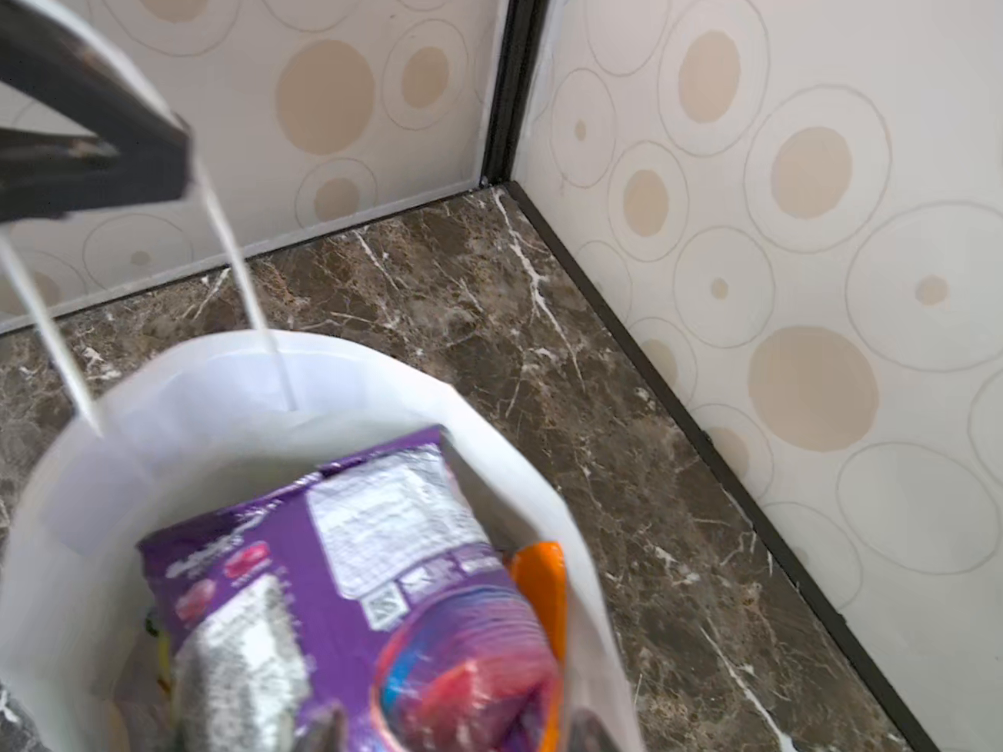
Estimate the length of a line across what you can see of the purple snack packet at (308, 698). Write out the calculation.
Physical size ≈ 11.8 cm
Endpoints: (186, 748), (531, 610)
Apparent size = √((531 - 186)² + (748 - 610)²) = 372 px
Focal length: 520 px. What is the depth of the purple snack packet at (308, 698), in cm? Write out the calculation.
Depth = focal length × physical size / apparent size = 520 × 11.8 / 372 = 16.5 cm
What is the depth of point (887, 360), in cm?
37.3
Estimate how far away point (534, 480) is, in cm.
18.7
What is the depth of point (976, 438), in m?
0.344
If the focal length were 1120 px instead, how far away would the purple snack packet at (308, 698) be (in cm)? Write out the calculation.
Depth = focal length × physical size / apparent size = 1120 × 11.8 / 372 = 35.5 cm
